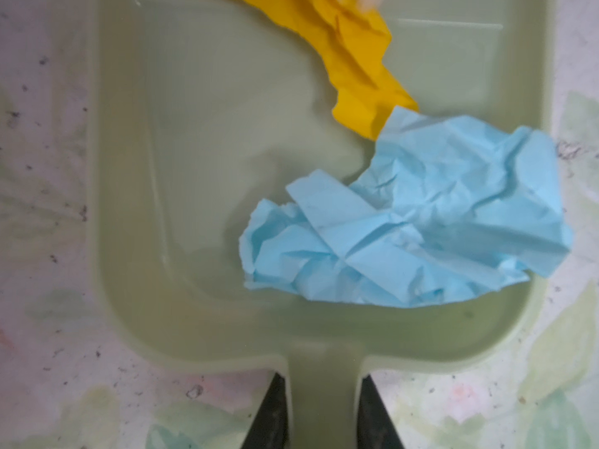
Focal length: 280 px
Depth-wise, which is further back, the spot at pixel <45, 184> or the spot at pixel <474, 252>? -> spot at pixel <45, 184>
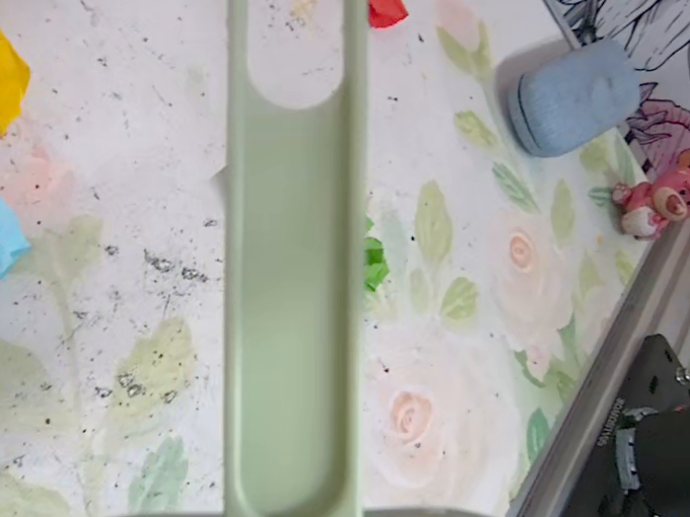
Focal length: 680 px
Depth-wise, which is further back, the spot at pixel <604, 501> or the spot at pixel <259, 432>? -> spot at pixel <604, 501>
